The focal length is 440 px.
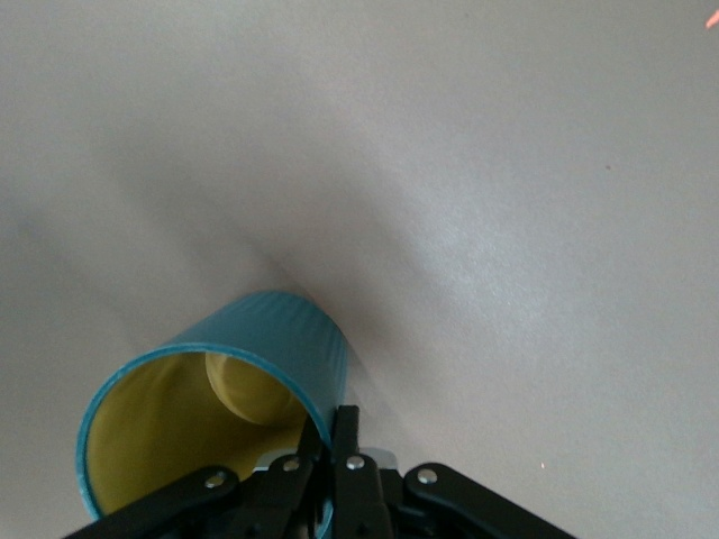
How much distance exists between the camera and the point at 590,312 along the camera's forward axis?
0.21 meters

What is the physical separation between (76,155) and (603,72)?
0.26 meters

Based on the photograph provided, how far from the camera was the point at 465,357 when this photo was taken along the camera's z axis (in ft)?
0.72

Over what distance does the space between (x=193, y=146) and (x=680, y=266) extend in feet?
0.81

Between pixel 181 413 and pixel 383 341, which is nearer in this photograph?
pixel 181 413

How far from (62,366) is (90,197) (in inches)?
3.62

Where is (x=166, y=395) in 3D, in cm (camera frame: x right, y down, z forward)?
(-8.3, 5.3, 18.3)

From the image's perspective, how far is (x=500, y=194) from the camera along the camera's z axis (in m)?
0.21

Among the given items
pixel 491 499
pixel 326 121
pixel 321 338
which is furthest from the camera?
pixel 326 121

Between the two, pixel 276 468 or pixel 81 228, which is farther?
pixel 81 228

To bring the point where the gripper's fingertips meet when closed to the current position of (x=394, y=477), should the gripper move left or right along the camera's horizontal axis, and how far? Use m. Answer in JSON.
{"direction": "right", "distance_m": 0.020}

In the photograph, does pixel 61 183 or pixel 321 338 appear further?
pixel 61 183

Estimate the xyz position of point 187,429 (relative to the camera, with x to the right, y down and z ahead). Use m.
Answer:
(-0.076, 0.068, 0.186)

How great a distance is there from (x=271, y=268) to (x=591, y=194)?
0.16 metres

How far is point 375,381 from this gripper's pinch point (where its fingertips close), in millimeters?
62

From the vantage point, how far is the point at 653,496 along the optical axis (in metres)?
0.22

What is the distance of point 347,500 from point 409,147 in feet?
0.53

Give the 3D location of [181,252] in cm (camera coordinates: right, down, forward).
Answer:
(-9.2, -1.0, 22.0)

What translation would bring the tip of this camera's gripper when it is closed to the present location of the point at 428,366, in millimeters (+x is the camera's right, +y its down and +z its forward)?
(44, -11, 57)

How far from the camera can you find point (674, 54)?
20.0 centimetres

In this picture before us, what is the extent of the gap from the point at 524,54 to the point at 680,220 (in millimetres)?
110

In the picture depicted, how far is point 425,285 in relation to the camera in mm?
217

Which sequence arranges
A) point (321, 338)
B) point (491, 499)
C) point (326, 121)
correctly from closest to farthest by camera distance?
point (491, 499) → point (321, 338) → point (326, 121)

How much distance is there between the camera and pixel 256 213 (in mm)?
217

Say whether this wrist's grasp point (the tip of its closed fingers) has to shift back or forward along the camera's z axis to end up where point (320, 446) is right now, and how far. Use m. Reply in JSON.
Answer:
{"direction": "back", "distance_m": 0.032}

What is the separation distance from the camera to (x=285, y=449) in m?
0.20

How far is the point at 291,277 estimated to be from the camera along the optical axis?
0.22m
